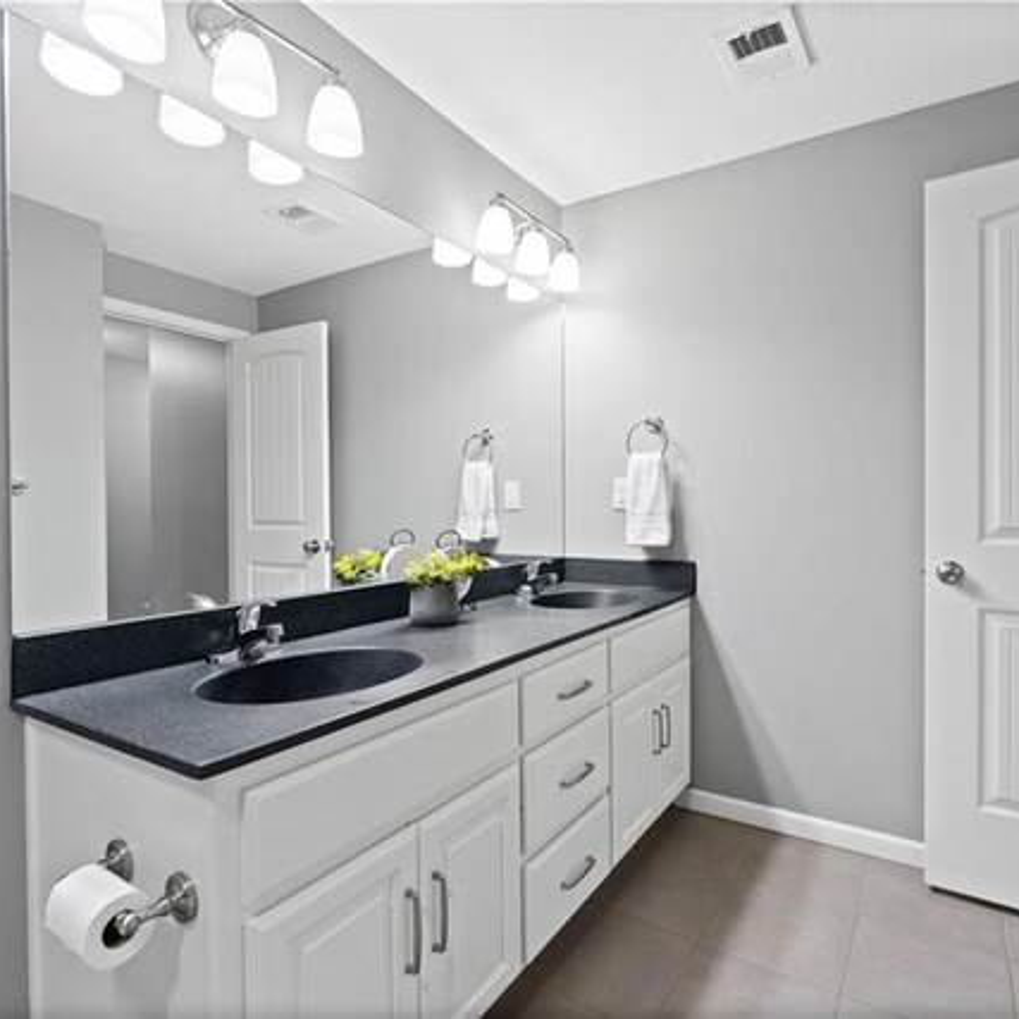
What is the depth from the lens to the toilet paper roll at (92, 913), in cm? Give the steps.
Edges: (53, 884), (140, 950)
True size across the view ≈ 14.2 cm
Size in the image = √((140 − 53)² + (950 − 884)²) = 109 px
Focal length ≈ 650 px
Distance = focal length × true size / size in the image = 650 × 14.2 / 109 = 84.7 cm
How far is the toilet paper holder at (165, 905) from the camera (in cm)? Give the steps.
Edges: (117, 838), (117, 946)
True size across the view ≈ 14.2 cm
Size in the image = 946 − 838 = 108 px
Distance = focal length × true size / size in the image = 650 × 14.2 / 108 = 85.5 cm
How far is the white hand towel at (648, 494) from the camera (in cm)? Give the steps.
Edges: (648, 451), (648, 548)
True size across the view ≈ 34.1 cm
Size in the image = 548 − 451 = 97 px
Distance = focal length × true size / size in the image = 650 × 34.1 / 97 = 228.5 cm
